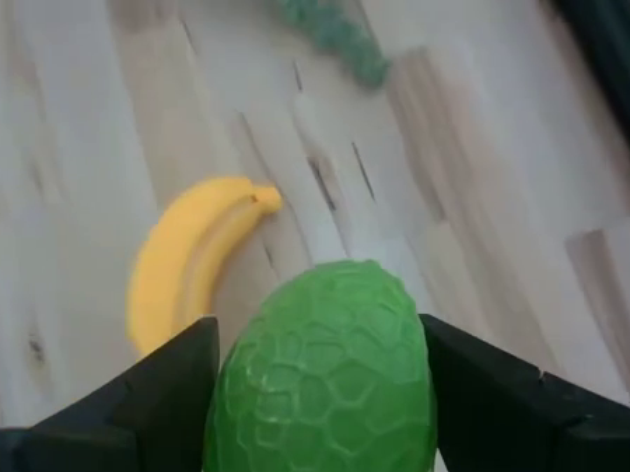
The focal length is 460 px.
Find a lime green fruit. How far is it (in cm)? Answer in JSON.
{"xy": [321, 432], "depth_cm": 7.1}
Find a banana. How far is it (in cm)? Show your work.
Position in the image: (216, 212)
Edge pixels: (133, 340), (243, 178)
Size in the image = √((243 - 133)² + (340 - 178)²) = 196 px
Physical size ≈ 8.3 cm
Distance = focal length · physical size / size in the image = 460 · 8.3 / 196 = 19.5 cm
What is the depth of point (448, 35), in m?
0.23
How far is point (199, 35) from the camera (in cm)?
24.1
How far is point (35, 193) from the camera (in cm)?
22.7
